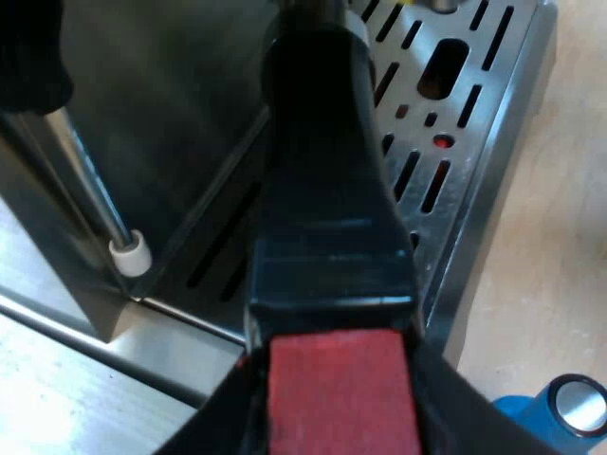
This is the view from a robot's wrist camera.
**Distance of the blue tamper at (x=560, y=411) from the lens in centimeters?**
20.1 cm

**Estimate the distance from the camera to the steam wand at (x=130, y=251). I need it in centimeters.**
20.9 cm

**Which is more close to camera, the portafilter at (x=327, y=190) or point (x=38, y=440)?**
The portafilter at (x=327, y=190)

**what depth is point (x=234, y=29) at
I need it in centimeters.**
25.2 cm

